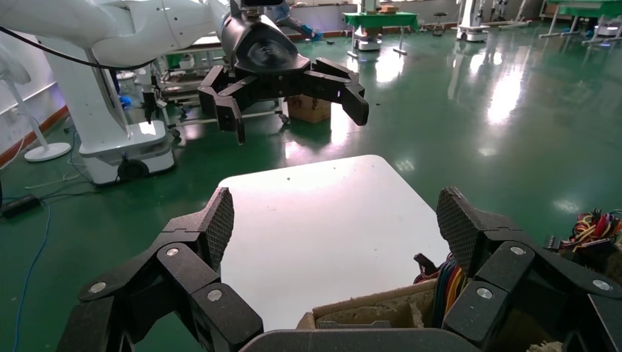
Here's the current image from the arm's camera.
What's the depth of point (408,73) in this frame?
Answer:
13.0 feet
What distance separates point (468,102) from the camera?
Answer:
10.3 feet
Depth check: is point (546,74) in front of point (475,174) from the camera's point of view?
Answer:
no
